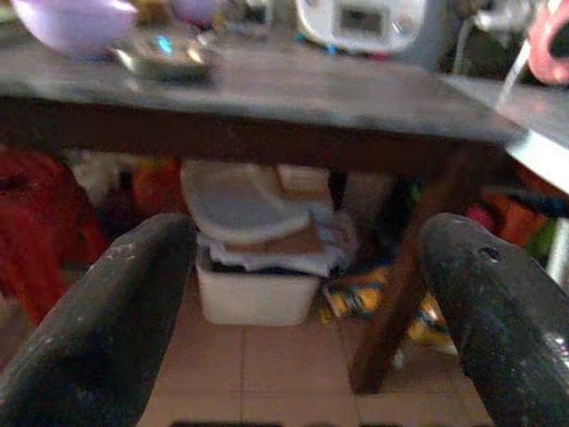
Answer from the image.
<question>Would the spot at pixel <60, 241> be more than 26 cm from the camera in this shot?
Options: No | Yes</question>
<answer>Yes</answer>
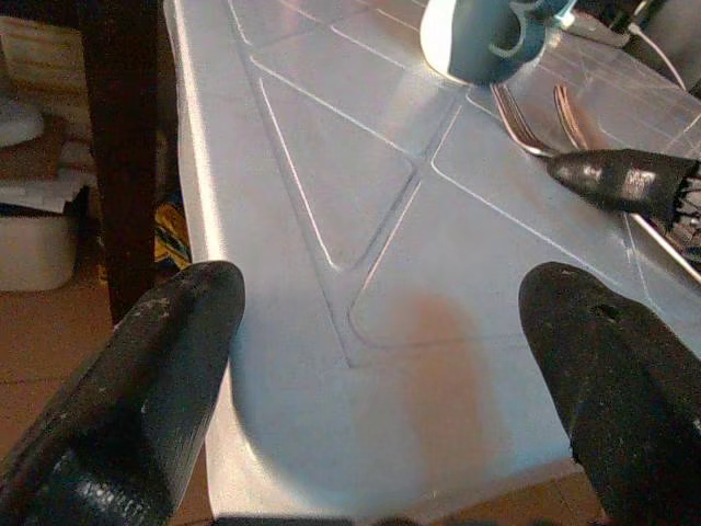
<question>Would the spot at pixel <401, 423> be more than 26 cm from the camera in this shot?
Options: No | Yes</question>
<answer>No</answer>
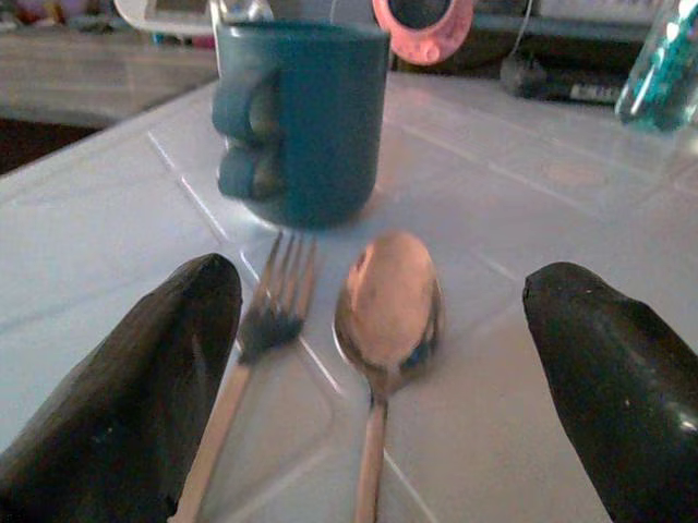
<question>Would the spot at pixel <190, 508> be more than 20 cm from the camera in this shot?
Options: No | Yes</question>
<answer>No</answer>
